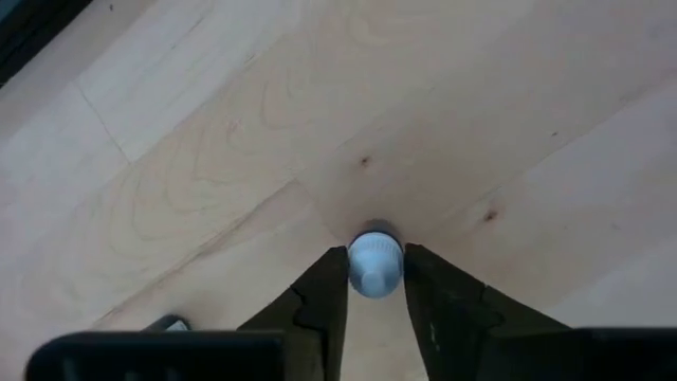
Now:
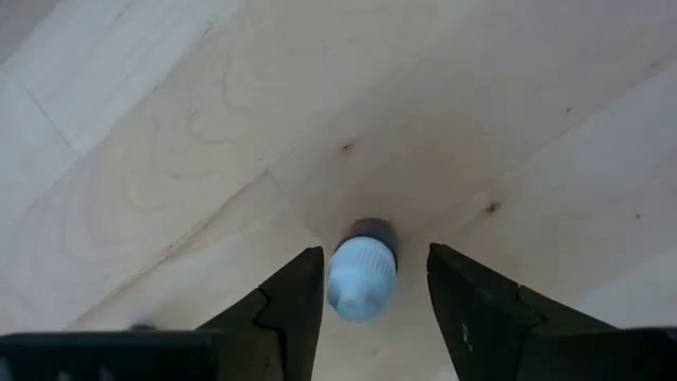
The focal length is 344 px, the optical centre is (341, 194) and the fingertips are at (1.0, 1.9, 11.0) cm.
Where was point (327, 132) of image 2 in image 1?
[348, 148]
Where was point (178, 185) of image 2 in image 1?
[215, 190]
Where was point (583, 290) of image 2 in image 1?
[568, 291]
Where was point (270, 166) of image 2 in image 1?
[298, 175]
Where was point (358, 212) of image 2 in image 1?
[372, 215]
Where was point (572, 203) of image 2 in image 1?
[559, 215]
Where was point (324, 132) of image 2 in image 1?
[345, 148]
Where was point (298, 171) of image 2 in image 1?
[322, 180]
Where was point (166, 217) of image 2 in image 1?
[203, 218]
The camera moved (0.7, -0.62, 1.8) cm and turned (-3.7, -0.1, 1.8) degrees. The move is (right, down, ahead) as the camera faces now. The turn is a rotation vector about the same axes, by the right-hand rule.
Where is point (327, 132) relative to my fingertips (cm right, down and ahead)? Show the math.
Match in image 1: (348, 148)
Lens distortion: small
With the camera's turn undone = (348, 148) rotated by (3.7, 0.1, -1.8) degrees = (347, 125)
Disparity in x = 347 - 327 = 20 px
Pixels from centre = 347 - 341 = 6 px
Depth = (focal length * move right - pixels from centre * move ahead) / disparity = (344 * 0.7 - 6 * 1.8) / 20 = (240.8 - 10.8) / 20 = 230 / 20 = 11.5 cm
Right of the camera = (x - centre x) * depth / focal length = (327 - 341) * 11.5 / 344 = -0.5 cm
Down from the camera = (y - centre y) * depth / focal length = (132 - 194) * 11.5 / 344 = -2.1 cm
Offset = (right, down, depth) - fingertips = (-0.5, -2.1, 11.5) - (1.0, 1.9, 11.0) = (-1.5, -4.0, 0.5) cm
Between the fingers? no
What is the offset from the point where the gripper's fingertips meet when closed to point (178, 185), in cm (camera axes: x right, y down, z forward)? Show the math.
Match in image 1: (215, 190)
Lens distortion: small
With the camera's turn undone = (215, 190) rotated by (3.7, 0.1, -1.8) degrees = (215, 172)
Disparity in x = 215 - 178 = 37 px
Pixels from centre = 215 - 341 = -126 px
Depth = (focal length * move right - pixels from centre * move ahead) / disparity = (344 * 0.7 - (-126) * 1.8) / 37 = (240.8 - (-226.8)) / 37 = 467.6 / 37 = 12.6 cm
Right of the camera = (x - centre x) * depth / focal length = (178 - 341) * 12.6 / 344 = -6.0 cm
Down from the camera = (y - centre y) * depth / focal length = (185 - 194) * 12.6 / 344 = -0.3 cm
Offset = (right, down, depth) - fingertips = (-6.0, -0.3, 12.6) - (1.0, 1.9, 11.0) = (-7.0, -2.2, 1.6) cm
Between the fingers? no
